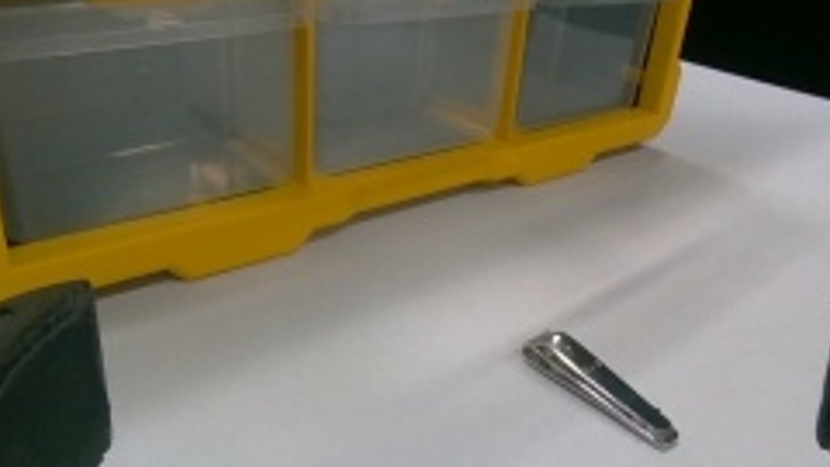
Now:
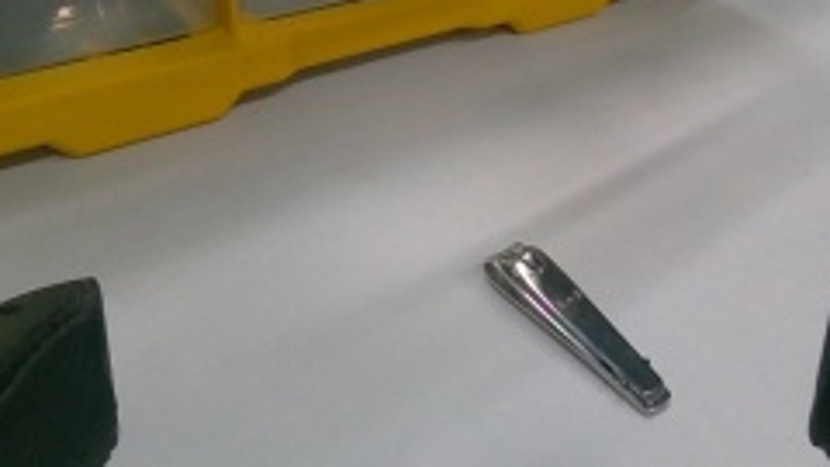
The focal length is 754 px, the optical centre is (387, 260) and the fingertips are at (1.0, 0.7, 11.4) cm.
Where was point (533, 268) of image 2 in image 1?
[562, 347]
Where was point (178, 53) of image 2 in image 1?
[264, 200]
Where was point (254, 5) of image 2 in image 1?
[322, 164]
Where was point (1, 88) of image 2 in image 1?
[134, 226]
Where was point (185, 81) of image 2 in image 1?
[270, 221]
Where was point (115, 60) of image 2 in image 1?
[216, 206]
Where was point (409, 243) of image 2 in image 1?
[458, 337]
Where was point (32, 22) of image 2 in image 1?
[152, 179]
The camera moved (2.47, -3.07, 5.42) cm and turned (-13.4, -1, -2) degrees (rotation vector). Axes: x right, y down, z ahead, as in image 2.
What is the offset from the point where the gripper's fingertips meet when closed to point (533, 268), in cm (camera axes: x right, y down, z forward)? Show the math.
Match in image 1: (562, 347)
Lens distortion: small
Without the rotation = (562, 347) rotated by (13.4, 1, 2) degrees = (576, 176)
Disparity in y = 176 - 268 = -92 px
Pixels from centre = 176 - 260 = -84 px
Depth = (focal length · move down - pixels from centre · move ahead) / disparity = (754 · (-3.07) - (-84) · 5.42) / (-92) = (-2314.78 - (-455.28)) / (-92) = -1859.5 / (-92) = 20.2 cm
Right of the camera = (x - centre x) · depth / focal length = (533 - 387) · 20.2 / 754 = 3.9 cm
Down from the camera = (y - centre y) · depth / focal length = (268 - 260) · 20.2 / 754 = 0.2 cm
From the fingertips = (right, down, depth) - fingertips = (3.9, 0.2, 20.2) - (1.0, 0.7, 11.4) = (2.9, -0.5, 8.8) cm
Between the fingers? no
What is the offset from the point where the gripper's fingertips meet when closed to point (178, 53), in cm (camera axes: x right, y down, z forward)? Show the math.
Match in image 1: (264, 200)
Lens distortion: small
Without the rotation = (264, 200) rotated by (13.4, 1, 2) degrees = (277, 12)
Disparity in x = 277 - 178 = 99 px
Pixels from centre = 277 - 387 = -110 px
Depth = (focal length · move right - pixels from centre · move ahead) / disparity = (754 · 2.47 - (-110) · 5.42) / 99 = (1862.38 - (-596.2)) / 99 = 2458.58 / 99 = 24.8 cm
Right of the camera = (x - centre x) · depth / focal length = (178 - 387) · 24.8 / 754 = -6.9 cm
Down from the camera = (y - centre y) · depth / focal length = (53 - 260) · 24.8 / 754 = -6.8 cm
From the fingertips = (right, down, depth) - fingertips = (-6.9, -6.8, 24.8) - (1.0, 0.7, 11.4) = (-7.9, -7.5, 13.4) cm
Between the fingers? no
